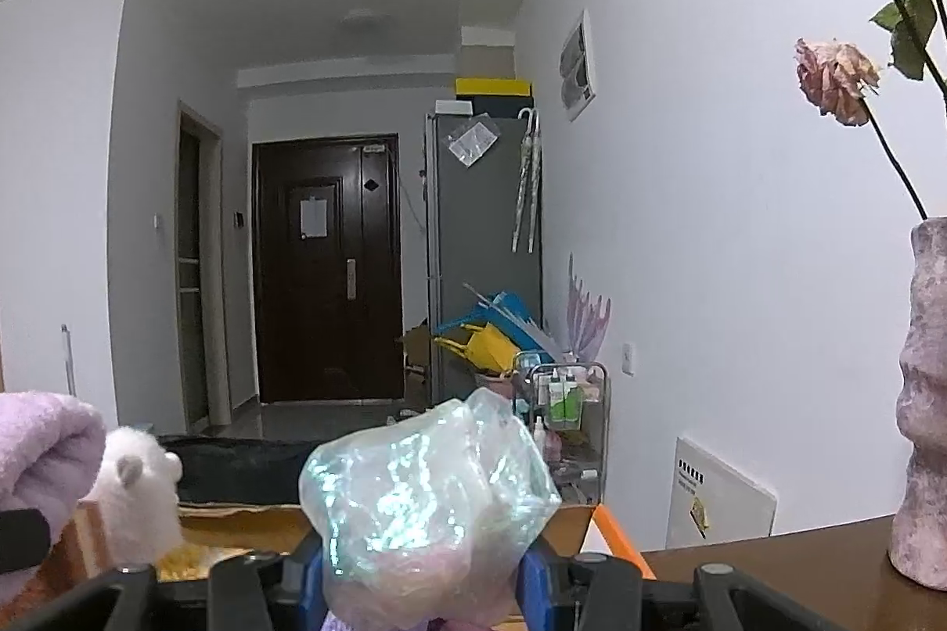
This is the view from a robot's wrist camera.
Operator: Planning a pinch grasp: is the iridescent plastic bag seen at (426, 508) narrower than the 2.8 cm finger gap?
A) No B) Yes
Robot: A
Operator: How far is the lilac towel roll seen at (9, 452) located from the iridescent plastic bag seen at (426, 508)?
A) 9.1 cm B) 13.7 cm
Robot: B
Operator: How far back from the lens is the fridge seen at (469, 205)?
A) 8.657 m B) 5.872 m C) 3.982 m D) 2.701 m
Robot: D
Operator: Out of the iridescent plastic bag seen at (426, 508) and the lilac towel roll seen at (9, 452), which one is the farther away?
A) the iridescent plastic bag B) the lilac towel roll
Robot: B
